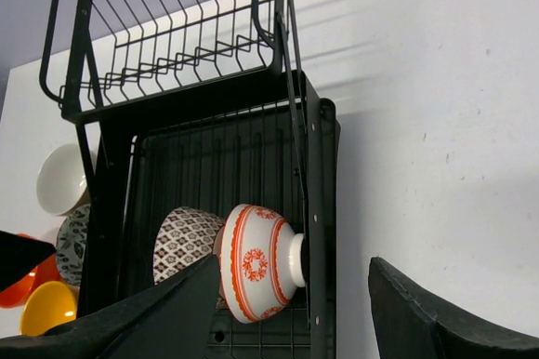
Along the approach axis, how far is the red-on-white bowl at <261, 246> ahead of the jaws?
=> The approach-axis offset between the TCP and the red-on-white bowl at <261, 246> is 0.099 meters.
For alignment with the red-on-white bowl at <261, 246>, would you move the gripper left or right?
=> In this image, the red-on-white bowl at <261, 246> sits on the gripper's left.
